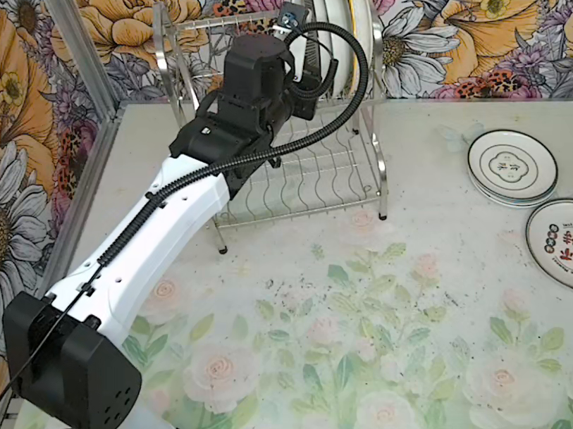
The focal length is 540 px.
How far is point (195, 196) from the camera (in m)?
0.511
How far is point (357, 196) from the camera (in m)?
1.011
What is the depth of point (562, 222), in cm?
102.8
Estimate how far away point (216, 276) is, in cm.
96.1
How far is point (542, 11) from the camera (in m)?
1.096
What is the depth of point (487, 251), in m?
0.996
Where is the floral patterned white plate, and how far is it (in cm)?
(572, 239), 100.8 cm
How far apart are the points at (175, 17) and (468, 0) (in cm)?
59.9
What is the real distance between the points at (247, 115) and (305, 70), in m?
0.131
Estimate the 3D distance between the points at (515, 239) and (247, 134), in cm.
64.5
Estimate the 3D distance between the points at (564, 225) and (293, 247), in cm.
51.8
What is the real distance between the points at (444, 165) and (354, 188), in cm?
23.1
